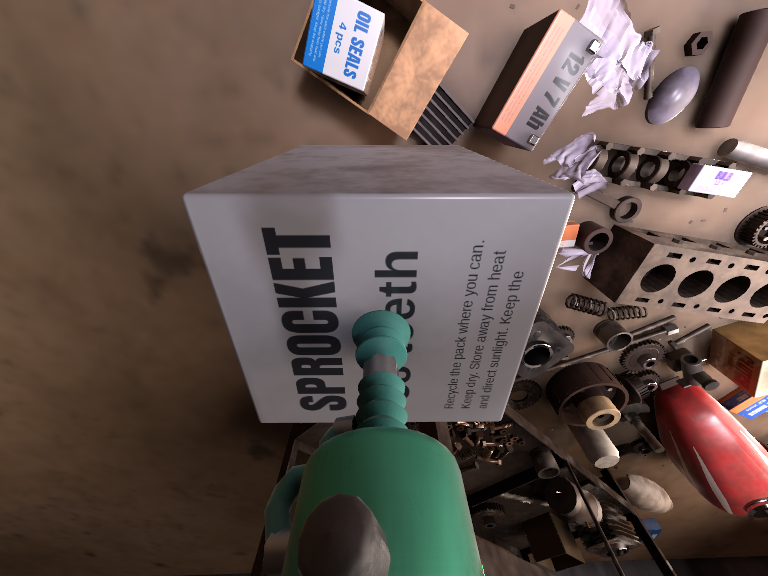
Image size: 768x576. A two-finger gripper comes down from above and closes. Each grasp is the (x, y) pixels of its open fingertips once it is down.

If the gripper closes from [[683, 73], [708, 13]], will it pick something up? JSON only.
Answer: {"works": false, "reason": "blocked"}

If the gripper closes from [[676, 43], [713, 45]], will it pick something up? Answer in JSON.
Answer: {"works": true}

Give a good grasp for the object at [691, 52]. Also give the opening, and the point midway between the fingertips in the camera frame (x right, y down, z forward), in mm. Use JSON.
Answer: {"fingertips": [[682, 60], [708, 27]], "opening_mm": 42, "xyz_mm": [457, -357, 429]}

